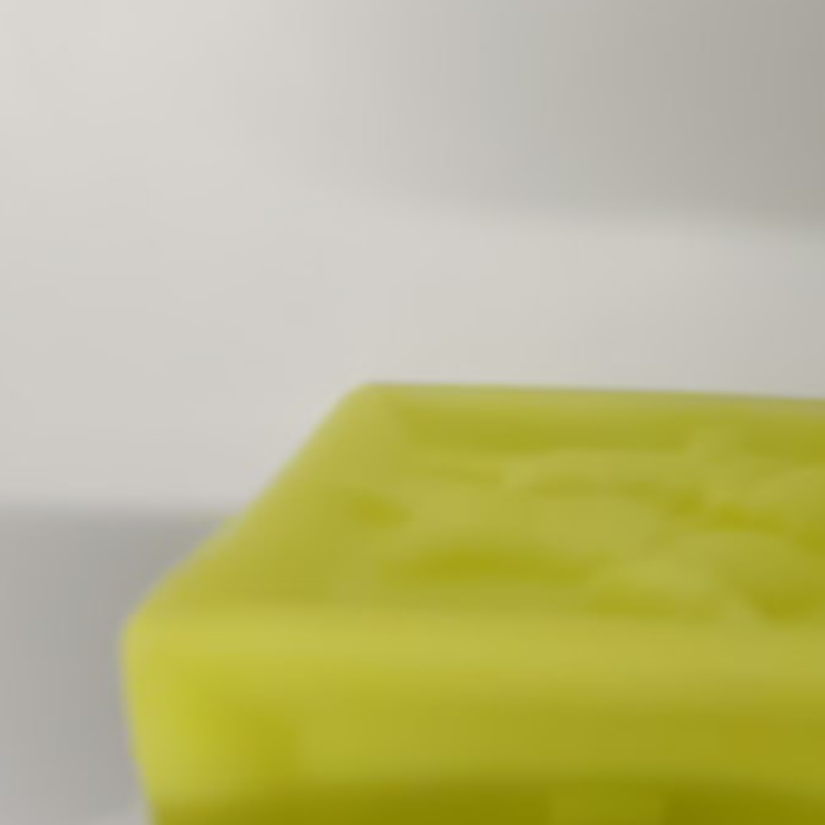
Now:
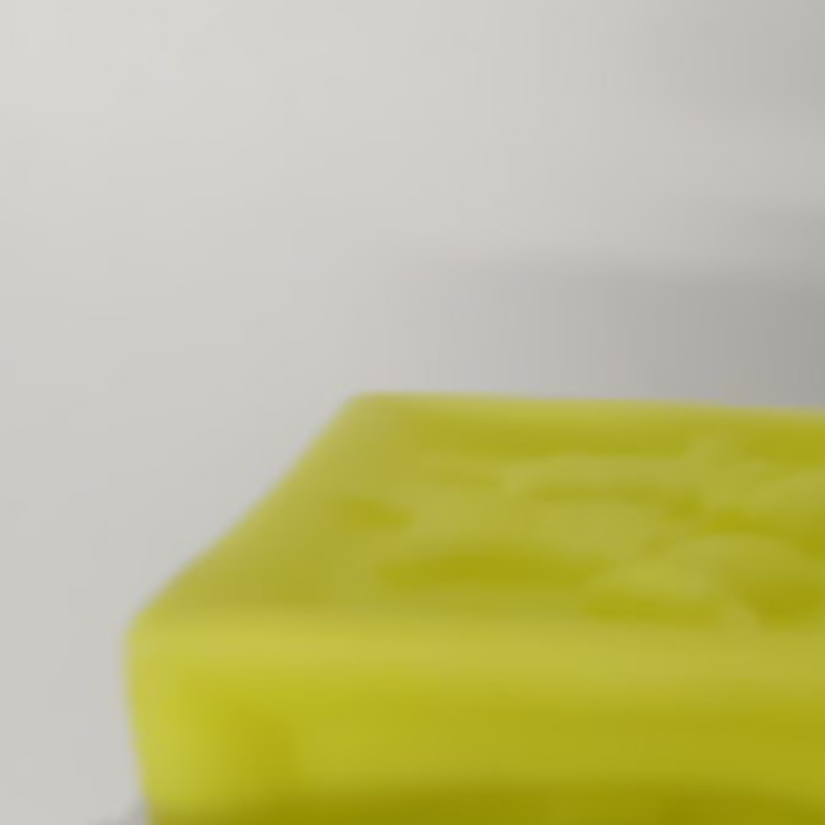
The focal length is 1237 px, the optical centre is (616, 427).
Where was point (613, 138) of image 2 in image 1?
[576, 253]
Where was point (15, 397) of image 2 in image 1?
out of view
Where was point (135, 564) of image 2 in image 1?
out of view
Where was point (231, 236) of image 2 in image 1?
out of view
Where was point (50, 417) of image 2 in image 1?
out of view
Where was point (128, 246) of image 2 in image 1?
out of view
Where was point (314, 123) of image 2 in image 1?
out of view
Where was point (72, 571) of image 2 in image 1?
out of view
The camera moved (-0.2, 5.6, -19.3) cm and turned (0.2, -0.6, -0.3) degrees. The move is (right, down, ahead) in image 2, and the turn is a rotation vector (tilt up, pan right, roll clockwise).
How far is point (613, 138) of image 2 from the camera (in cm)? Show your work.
In image 1: (576, 253)
Lens distortion: small
Without the rotation = (576, 253) rotated by (-0.2, 0.6, 0.3) degrees = (590, 257)
Disparity in y = 257 − 138 = 119 px
Pixels from centre = 257 − 427 = -170 px
Depth = (focal length × move down − pixels from centre × move ahead) / disparity = (1237 × 5.6 − (-170) × (-19.3)) / 119 = (6927.2 − 3281) / 119 = 3646.2 / 119 = 30.6 cm
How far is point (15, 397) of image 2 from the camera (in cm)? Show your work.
In image 1: out of view, so can't triangulate
Estimated depth ≈ 32.2 cm
